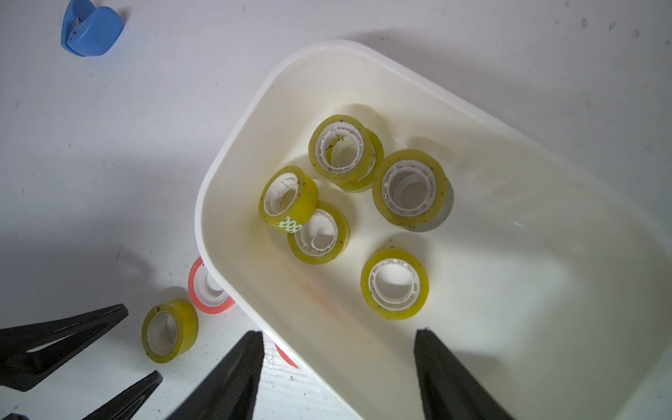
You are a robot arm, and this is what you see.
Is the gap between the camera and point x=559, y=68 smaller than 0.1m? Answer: No.
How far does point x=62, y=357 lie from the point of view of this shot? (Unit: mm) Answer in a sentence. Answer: The depth of point x=62, y=357 is 185mm.
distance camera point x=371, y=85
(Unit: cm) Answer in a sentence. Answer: Point x=371, y=85 is at a depth of 16.0cm.
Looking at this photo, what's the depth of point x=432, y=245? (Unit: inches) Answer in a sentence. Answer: The distance between the lens and point x=432, y=245 is 7.3in.
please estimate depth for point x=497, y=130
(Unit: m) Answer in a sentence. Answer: In this image, the depth of point x=497, y=130 is roughly 0.124m.
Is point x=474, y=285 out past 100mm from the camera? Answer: Yes.
